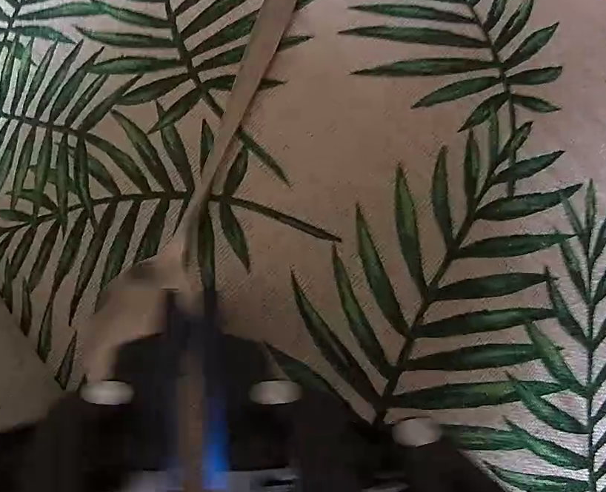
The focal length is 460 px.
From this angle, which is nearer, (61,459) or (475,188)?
(61,459)

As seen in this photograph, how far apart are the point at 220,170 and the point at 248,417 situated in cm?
7.7

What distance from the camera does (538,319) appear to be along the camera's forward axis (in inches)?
4.91

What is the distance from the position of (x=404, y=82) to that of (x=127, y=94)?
93 millimetres

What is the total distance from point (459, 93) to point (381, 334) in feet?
0.251

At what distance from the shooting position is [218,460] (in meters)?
0.076

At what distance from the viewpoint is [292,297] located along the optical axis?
0.427ft

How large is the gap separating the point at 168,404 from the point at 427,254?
81 millimetres

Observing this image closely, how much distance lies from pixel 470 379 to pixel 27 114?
178 millimetres

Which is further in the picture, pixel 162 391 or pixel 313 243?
pixel 313 243

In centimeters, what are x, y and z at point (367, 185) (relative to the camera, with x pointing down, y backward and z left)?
(-1.7, -13.2, -1.9)

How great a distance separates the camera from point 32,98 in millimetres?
144

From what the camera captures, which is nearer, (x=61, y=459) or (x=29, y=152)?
(x=61, y=459)

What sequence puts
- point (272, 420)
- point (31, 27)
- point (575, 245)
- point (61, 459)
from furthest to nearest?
point (31, 27), point (575, 245), point (272, 420), point (61, 459)

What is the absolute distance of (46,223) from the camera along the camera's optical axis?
5.42 inches

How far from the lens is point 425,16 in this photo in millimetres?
137

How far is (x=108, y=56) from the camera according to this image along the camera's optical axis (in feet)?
0.470

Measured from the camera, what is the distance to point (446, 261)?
0.128m

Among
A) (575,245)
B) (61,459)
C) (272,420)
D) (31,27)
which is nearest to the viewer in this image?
(61,459)

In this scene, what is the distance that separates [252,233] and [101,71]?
81 millimetres

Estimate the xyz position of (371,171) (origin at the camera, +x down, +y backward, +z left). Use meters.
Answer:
(-0.021, -0.132, -0.021)

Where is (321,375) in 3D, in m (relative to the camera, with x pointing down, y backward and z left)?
(0.037, -0.127, -0.007)

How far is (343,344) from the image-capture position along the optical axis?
0.128 m
